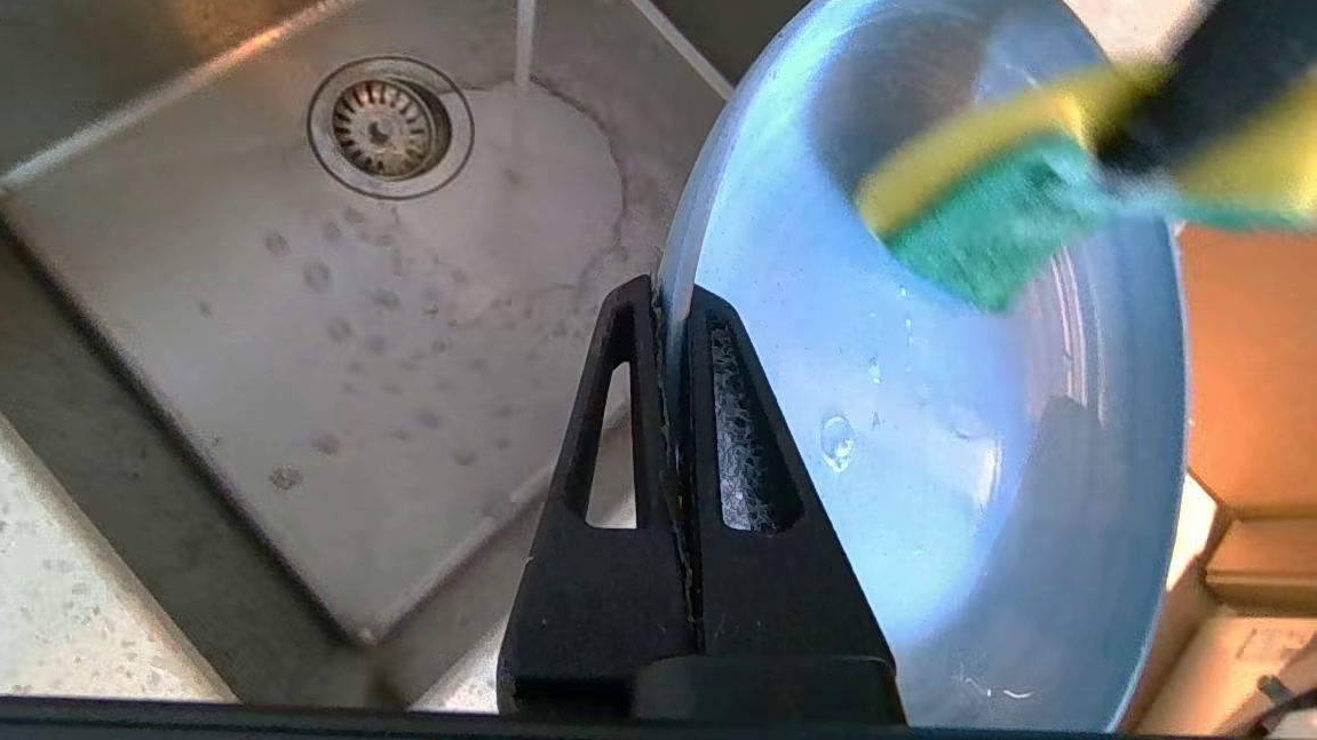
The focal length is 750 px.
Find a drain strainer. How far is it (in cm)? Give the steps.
Pixel: (388, 109)
Opposite edges: (309, 128), (471, 128)
Span in the image = 471 - 309 = 162 px
Real span ~ 12.4 cm
Distance from the camera = focal length * real span / span in the image = 750 * 12.4 / 162 = 57.4 cm
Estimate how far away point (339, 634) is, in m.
0.46
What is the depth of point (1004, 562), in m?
0.21
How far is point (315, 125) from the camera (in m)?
0.57
